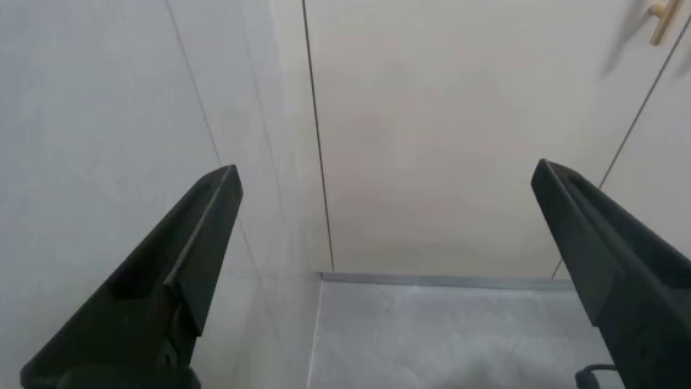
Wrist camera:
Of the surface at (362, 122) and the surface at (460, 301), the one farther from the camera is the surface at (460, 301).
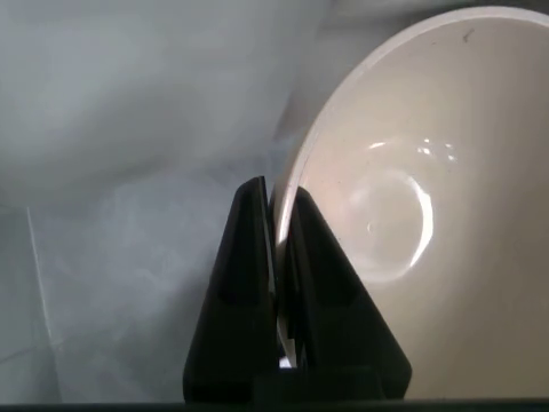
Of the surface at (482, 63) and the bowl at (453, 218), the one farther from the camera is the bowl at (453, 218).
